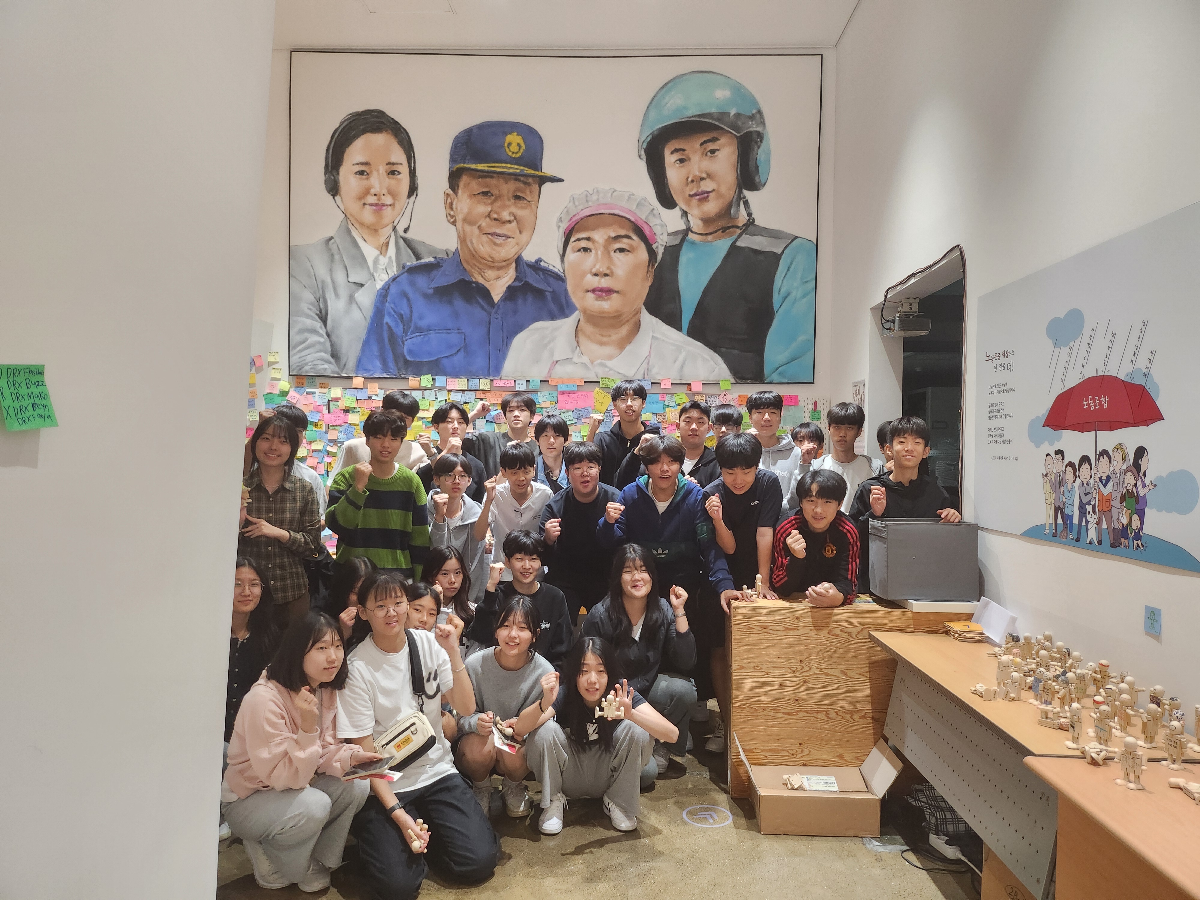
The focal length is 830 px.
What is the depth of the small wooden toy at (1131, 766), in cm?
190.0
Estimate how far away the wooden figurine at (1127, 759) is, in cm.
190.0
